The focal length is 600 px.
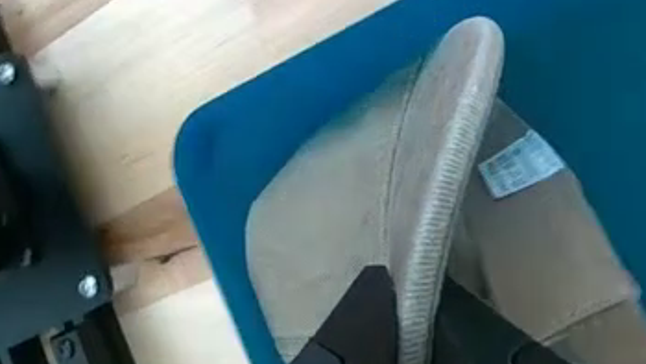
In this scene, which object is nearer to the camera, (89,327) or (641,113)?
(641,113)

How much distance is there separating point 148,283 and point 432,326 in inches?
9.34

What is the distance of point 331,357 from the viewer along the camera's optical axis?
0.230 ft

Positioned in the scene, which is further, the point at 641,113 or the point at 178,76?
the point at 178,76

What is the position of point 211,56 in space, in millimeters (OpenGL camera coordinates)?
(-50, 56, -271)

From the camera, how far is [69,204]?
281 mm

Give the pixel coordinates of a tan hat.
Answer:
(521,263)

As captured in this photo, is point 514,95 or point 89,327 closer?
point 514,95

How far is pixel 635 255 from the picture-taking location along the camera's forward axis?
0.695ft

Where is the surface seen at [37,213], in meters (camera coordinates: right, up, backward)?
(-0.134, -0.015, -0.287)

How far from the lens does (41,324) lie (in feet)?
0.955

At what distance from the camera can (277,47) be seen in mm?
259

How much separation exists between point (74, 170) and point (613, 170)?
249mm

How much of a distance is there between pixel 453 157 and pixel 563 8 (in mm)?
150

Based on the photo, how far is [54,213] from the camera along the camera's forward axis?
0.284 m

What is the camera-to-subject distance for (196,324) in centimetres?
28.7

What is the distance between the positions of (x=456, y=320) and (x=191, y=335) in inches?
9.05

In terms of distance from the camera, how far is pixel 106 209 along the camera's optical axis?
0.989ft
